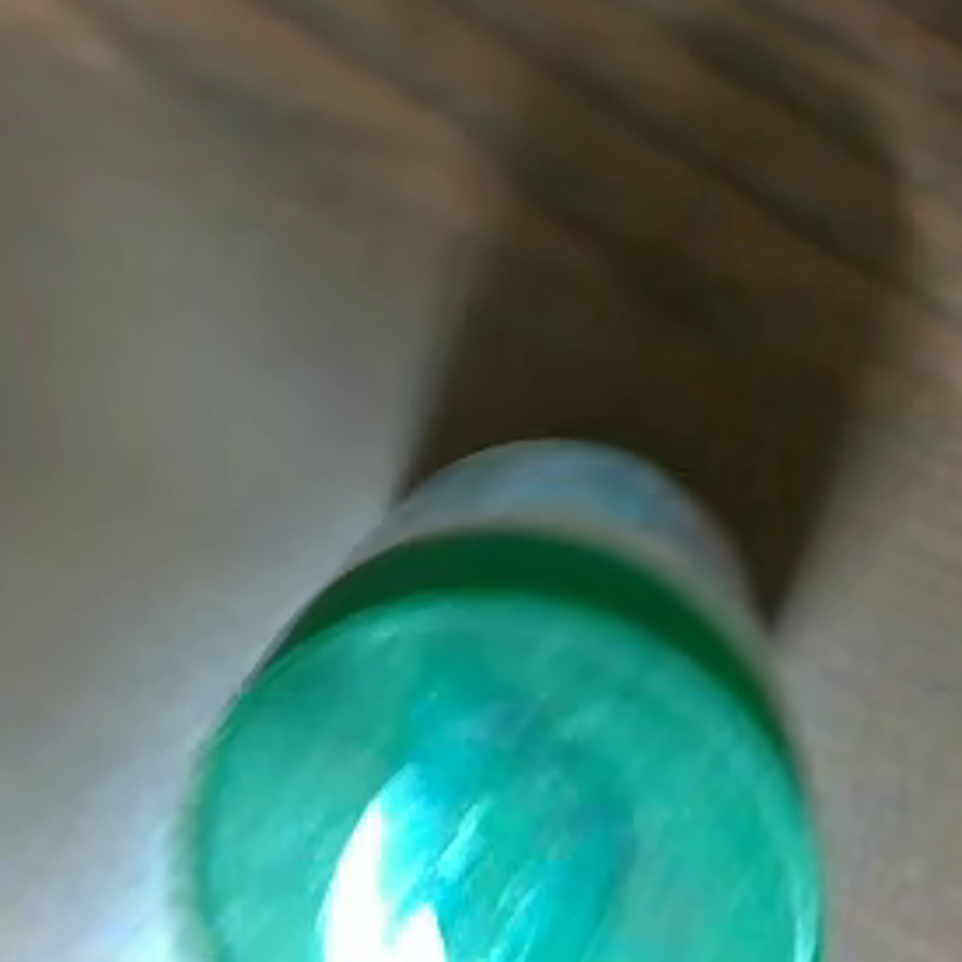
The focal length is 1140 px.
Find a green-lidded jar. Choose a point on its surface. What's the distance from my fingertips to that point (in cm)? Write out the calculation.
Where the fingertips would meet: pixel (452, 838), depth ≈ 9.5 cm
Green-lidded jar: pixel (501, 862), depth ≈ 11.2 cm
Ahead = object depth - fingertip depth = 11.2 - 9.5 = 1.7 cm
Right of the fingertips ≈ 0.5 cm
Down from the fingertips ≈ 0.9 cm
Total distance = √(ahead² + right² + down²) = √(1.7² + 0.5² + 0.9²) = 2.0 cm
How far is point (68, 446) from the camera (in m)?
0.20
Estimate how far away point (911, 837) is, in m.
0.19
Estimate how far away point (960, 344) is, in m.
0.18
